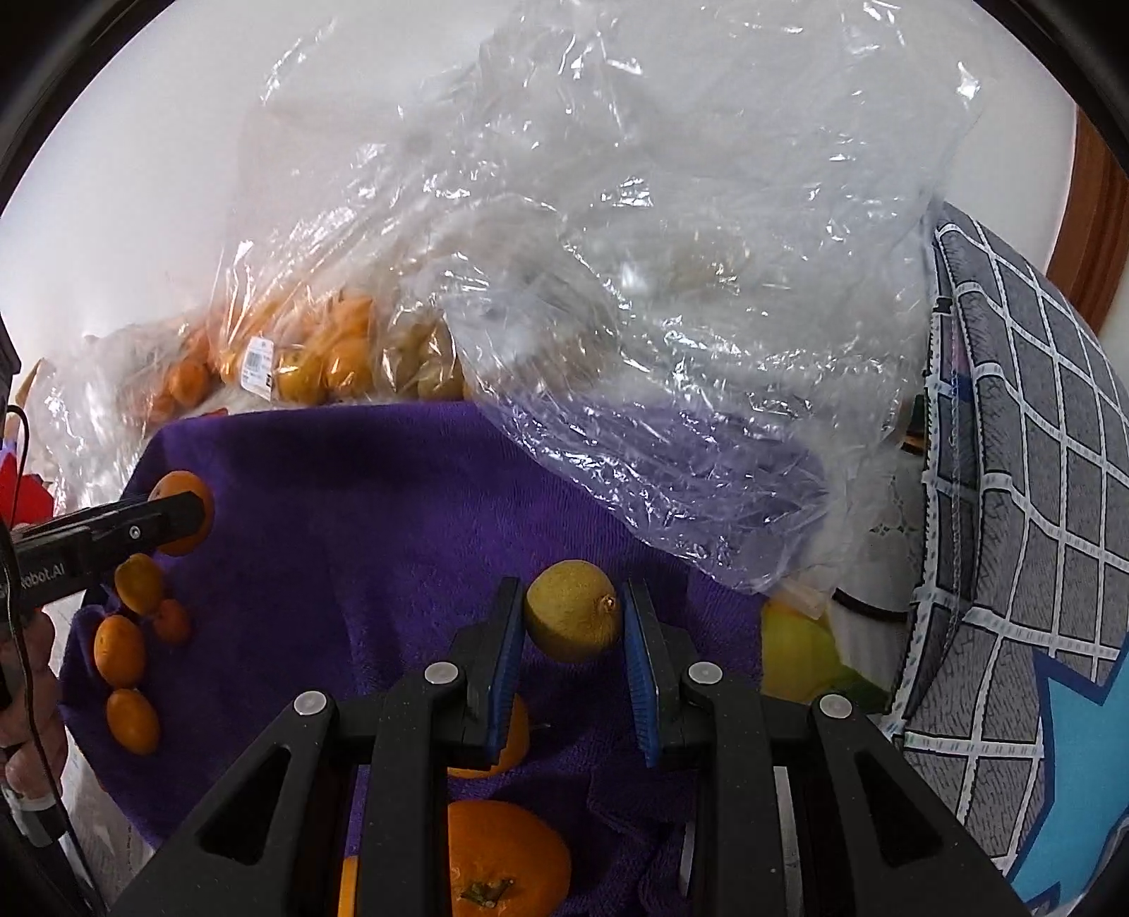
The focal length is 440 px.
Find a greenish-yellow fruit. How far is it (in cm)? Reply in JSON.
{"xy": [574, 616], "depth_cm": 10.5}
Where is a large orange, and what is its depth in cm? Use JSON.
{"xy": [511, 851], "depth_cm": 7.2}
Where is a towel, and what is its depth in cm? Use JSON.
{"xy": [366, 533], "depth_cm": 16.2}
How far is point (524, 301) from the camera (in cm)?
15.4
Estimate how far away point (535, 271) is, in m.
0.153
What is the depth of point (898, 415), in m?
0.104
